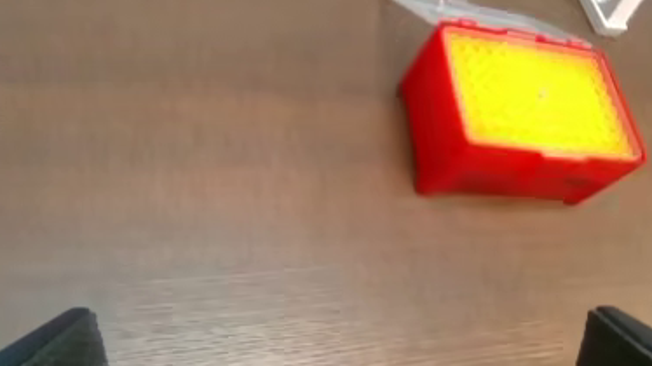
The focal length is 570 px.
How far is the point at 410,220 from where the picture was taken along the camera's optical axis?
32.5cm

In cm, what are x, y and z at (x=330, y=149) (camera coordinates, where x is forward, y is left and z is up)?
(32.9, -0.3, 2.0)

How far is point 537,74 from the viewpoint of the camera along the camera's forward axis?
331mm

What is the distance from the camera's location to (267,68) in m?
0.34

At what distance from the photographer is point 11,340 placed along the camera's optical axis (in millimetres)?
236

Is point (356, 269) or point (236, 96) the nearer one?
point (356, 269)

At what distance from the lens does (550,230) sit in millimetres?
356

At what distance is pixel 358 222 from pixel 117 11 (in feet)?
0.61

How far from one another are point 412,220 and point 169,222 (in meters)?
0.13

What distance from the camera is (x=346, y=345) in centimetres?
28.2

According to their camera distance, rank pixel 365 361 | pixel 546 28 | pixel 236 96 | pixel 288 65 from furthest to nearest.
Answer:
pixel 546 28 > pixel 288 65 > pixel 236 96 > pixel 365 361

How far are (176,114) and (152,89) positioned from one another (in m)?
0.02

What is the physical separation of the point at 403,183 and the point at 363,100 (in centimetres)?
6.0

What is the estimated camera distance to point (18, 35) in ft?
0.97

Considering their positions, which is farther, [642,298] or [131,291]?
[642,298]

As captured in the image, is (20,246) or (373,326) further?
(373,326)

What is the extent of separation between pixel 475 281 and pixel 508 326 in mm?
29

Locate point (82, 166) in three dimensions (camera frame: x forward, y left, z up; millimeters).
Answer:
(277, 119, 8)

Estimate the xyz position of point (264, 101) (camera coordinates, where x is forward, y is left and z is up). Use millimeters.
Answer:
(329, 36, 48)

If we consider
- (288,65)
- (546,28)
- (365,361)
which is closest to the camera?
(365,361)

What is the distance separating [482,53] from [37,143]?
24.3 cm

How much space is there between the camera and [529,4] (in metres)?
0.46

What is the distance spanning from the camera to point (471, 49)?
322mm
